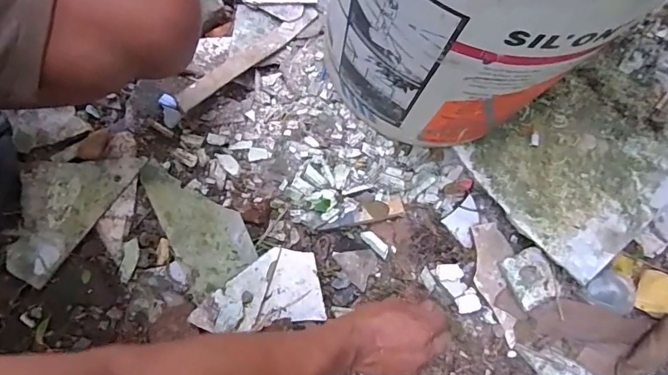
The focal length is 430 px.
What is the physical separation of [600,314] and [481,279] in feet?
0.438

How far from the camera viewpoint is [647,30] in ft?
2.056

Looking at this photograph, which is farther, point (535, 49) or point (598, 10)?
point (535, 49)

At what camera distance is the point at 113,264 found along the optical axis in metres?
0.503

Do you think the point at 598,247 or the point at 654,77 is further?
the point at 654,77

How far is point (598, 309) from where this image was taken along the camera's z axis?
0.508 metres

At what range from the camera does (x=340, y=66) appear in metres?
0.485

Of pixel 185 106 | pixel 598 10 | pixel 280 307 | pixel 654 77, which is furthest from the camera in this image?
pixel 654 77

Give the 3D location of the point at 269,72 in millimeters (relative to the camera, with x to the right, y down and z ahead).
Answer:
(-90, -159, 602)

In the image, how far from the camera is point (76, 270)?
0.488 meters

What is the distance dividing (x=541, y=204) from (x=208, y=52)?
466 mm

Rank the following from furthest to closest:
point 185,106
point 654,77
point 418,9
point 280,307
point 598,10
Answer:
1. point 654,77
2. point 185,106
3. point 280,307
4. point 418,9
5. point 598,10

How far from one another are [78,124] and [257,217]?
25.5 cm

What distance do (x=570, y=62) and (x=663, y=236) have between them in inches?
13.10

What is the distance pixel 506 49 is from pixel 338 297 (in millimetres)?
314

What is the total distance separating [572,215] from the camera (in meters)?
0.528

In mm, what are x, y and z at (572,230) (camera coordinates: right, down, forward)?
(281, 52, 521)

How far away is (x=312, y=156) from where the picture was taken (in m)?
0.533

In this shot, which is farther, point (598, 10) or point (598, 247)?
point (598, 247)

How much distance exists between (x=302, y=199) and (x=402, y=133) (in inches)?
5.57

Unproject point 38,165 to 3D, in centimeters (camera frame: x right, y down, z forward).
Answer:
(-35.0, -2.6, 50.5)

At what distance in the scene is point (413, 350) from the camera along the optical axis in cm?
42.6

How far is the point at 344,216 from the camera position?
0.522 metres
